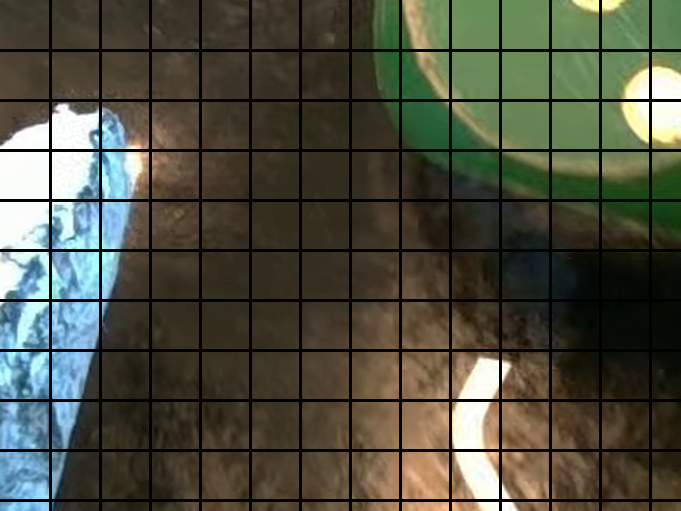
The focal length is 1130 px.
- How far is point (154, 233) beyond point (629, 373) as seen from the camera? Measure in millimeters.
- 28 millimetres
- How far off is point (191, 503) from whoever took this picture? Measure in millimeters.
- 200 millimetres
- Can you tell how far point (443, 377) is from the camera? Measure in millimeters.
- 183 millimetres
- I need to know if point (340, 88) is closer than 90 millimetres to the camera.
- nope
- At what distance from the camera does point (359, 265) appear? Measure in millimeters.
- 186 millimetres
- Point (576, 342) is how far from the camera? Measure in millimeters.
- 174 millimetres
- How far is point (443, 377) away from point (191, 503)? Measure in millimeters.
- 52 millimetres
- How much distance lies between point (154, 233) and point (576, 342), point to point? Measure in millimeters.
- 76 millimetres
